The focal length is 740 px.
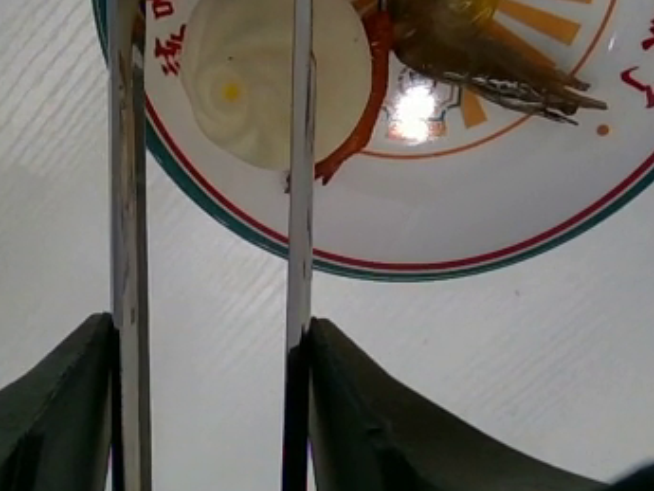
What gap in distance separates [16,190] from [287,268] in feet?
0.350

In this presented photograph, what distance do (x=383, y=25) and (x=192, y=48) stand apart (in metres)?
0.063

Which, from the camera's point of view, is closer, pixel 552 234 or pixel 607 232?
pixel 552 234

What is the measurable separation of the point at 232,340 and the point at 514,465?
0.226m

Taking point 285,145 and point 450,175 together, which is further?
point 450,175

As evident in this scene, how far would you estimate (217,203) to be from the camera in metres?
0.249

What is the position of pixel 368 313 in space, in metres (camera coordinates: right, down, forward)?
(0.016, 0.027, 0.296)

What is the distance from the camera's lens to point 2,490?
6.7 centimetres

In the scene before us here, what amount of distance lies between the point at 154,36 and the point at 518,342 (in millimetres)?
182

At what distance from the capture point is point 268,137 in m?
0.211

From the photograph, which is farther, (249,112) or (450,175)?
(450,175)

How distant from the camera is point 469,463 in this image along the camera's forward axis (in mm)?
80

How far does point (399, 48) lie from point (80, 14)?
107mm

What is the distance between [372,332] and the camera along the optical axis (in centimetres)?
30.0

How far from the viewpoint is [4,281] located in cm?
28.3

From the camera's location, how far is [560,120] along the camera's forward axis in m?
0.253

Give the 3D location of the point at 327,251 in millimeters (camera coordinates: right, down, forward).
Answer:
(-1, 2, 261)

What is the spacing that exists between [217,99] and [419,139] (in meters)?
0.085

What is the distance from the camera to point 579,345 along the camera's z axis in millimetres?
307

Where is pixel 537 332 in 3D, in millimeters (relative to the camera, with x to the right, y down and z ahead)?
(81, 34, 303)

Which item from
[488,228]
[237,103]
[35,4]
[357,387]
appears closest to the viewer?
[357,387]

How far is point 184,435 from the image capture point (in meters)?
0.317

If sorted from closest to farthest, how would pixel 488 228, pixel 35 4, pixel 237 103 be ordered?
pixel 237 103 < pixel 35 4 < pixel 488 228
